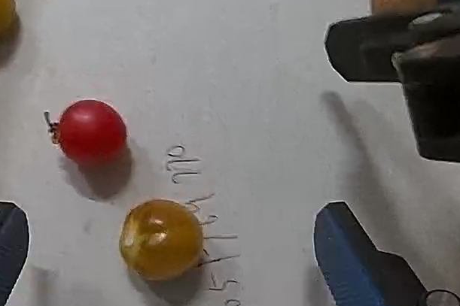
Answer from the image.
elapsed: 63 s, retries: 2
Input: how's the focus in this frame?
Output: Slightly soft, low resolution
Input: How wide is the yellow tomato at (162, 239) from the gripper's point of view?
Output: 23mm
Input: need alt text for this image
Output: Small red and yellow tomato-like fruits on a white surface with handwritten marks, seen between dark gripper parts.
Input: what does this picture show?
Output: A wrist-camera view of a pale surface with a small red round fruit, a yellowish one near some pen markings, part of another yellow item at the edge, and dark gripper parts.
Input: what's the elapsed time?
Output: 63 s
